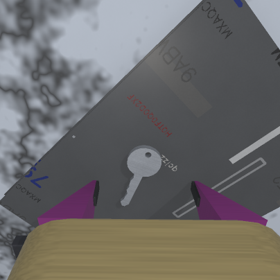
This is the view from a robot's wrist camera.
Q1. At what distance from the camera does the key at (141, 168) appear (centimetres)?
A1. approximately 14.9 centimetres

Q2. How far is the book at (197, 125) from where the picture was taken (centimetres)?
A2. approximately 13.8 centimetres

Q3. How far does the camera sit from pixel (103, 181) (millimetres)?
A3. approximately 160 millimetres

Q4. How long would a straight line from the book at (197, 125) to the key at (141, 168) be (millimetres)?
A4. approximately 45 millimetres

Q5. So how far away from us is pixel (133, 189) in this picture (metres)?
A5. approximately 0.159 metres

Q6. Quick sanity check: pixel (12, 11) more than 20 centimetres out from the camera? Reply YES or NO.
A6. NO

